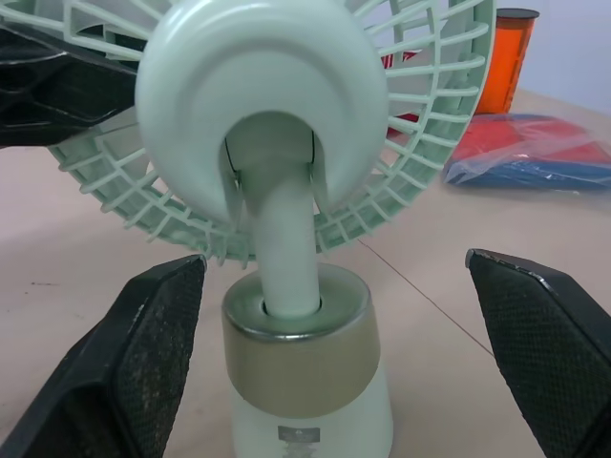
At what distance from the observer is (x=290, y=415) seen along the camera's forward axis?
0.128m

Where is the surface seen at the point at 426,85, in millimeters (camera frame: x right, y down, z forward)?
(36, -44, 111)

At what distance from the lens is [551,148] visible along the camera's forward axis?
347mm

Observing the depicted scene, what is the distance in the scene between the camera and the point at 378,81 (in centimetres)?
6.6

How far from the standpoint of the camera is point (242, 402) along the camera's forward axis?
0.136 meters

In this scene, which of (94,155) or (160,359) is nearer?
(160,359)

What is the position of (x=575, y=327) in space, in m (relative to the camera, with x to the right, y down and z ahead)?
(0.044, 0.016, 0.061)

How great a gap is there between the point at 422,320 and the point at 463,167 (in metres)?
0.159

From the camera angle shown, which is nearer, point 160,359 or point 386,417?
point 160,359

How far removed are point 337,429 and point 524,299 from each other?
0.294 ft

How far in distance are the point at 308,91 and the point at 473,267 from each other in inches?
2.46

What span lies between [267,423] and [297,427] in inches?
0.43

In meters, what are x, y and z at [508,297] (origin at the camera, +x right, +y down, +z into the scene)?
(0.043, 0.014, 0.080)

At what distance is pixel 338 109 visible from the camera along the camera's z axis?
6.8 centimetres

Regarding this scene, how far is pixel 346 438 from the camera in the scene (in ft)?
0.451

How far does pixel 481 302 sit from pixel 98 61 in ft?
0.363

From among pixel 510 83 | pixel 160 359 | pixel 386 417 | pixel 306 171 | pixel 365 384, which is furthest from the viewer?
pixel 510 83

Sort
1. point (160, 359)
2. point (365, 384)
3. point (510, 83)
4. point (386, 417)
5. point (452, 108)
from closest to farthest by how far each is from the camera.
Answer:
point (160, 359), point (452, 108), point (365, 384), point (386, 417), point (510, 83)

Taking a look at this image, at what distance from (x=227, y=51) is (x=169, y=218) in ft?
0.250

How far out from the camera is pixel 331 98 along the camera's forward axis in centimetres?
6.6

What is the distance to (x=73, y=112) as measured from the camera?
93 millimetres

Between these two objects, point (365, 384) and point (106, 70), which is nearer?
point (106, 70)

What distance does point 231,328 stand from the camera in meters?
0.128
